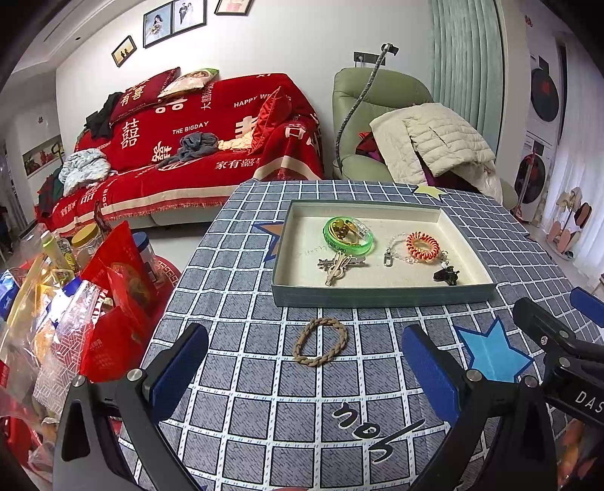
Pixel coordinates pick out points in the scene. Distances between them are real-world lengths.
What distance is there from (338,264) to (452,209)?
0.36 meters

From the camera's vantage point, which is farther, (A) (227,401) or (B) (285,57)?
(B) (285,57)

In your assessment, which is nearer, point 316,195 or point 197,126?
point 316,195

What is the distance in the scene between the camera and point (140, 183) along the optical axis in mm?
1083

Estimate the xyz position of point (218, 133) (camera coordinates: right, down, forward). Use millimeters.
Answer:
(-609, -877, 1390)

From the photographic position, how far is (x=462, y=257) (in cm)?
31.7

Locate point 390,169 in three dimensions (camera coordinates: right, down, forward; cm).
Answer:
(31.1, -32.4, 76.3)

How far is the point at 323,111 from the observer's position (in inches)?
60.06

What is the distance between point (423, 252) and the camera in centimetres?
30.2

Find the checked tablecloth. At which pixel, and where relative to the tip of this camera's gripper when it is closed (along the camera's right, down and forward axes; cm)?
[241, 381], offset (-5.9, 8.1, 6.1)

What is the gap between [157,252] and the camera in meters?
1.23

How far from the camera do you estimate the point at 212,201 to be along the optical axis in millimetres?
1100

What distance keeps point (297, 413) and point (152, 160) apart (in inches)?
76.38

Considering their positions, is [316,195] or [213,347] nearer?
[213,347]

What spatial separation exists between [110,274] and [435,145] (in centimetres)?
96.6

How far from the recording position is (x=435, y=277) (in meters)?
0.28

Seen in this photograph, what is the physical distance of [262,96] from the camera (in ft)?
4.33

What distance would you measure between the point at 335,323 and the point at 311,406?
3.63 inches
